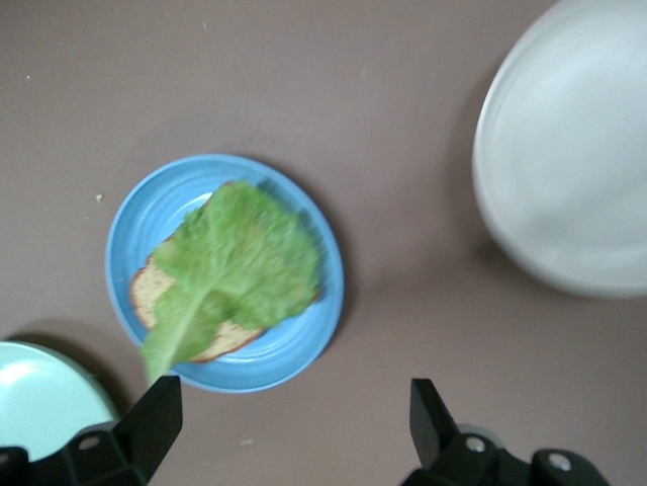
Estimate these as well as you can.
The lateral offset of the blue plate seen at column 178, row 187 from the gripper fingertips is 10 cm left.
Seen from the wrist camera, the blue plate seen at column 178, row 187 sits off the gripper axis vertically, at 9 cm up.
